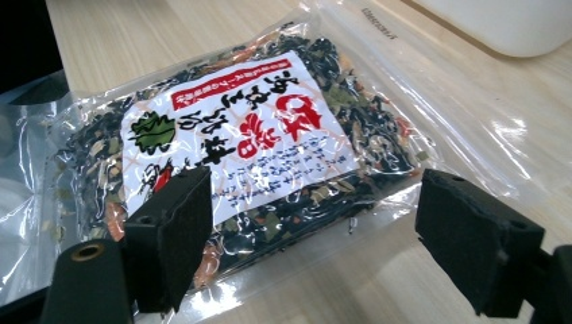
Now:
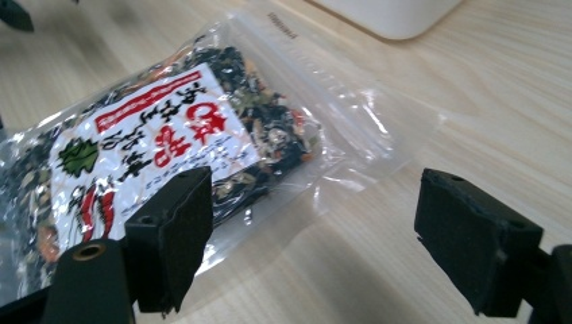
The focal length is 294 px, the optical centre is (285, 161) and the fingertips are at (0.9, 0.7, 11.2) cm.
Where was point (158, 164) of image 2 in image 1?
[242, 154]
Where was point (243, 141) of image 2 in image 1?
[341, 144]
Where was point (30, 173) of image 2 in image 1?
[99, 142]
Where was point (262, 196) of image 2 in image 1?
[364, 209]
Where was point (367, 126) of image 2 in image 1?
[487, 150]
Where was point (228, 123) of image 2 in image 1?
[324, 121]
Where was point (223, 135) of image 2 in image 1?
[318, 134]
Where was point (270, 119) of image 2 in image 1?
[371, 124]
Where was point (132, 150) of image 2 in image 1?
[214, 134]
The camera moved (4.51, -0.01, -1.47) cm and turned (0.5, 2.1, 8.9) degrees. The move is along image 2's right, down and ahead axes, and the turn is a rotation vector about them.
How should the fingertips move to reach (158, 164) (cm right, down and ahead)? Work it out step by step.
Same point in image 1: (242, 154)
Lens distortion: small
Corrected for the turn = (242, 154) rotated by (-0.5, -2.1, -8.9) degrees = (231, 164)
Parallax in x = 231 − 158 = 73 px
Pixels from centre = 231 − 285 = -54 px
Depth = (focal length × move right − pixels from centre × move ahead) / parallax = (294 × 4.51 − (-54) × (-1.47)) / 73 = (1325.94 − 79.38) / 73 = 1246.56 / 73 = 17.1 cm
Right of the camera = (x − centre x) × depth / focal length = (158 − 285) × 17.1 / 294 = -7.4 cm
Down from the camera = (y − centre y) × depth / focal length = (164 − 161) × 17.1 / 294 = 0.2 cm
Offset = (right, down, depth) − fingertips = (-7.4, 0.2, 17.1) − (0.9, 0.7, 11.2) = (-8.3, -0.5, 5.9) cm
Would the fingertips close on that exact spot? no
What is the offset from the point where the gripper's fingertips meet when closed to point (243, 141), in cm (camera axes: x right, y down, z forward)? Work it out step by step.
Same point in image 1: (341, 144)
Lens distortion: small
Corrected for the turn = (341, 144) rotated by (-0.5, -2.1, -8.9) degrees = (327, 139)
Parallax in x = 327 − 243 = 84 px
Pixels from centre = 327 − 285 = 42 px
Depth = (focal length × move right − pixels from centre × move ahead) / parallax = (294 × 4.51 − 42 × (-1.47)) / 84 = (1325.94 − (-61.74)) / 84 = 1387.68 / 84 = 16.5 cm
Right of the camera = (x − centre x) × depth / focal length = (243 − 285) × 16.5 / 294 = -2.4 cm
Down from the camera = (y − centre y) × depth / focal length = (141 − 161) × 16.5 / 294 = -1.1 cm
Offset = (right, down, depth) − fingertips = (-2.4, -1.1, 16.5) − (0.9, 0.7, 11.2) = (-3.3, -1.8, 5.3) cm
Would the fingertips close on that exact spot? no
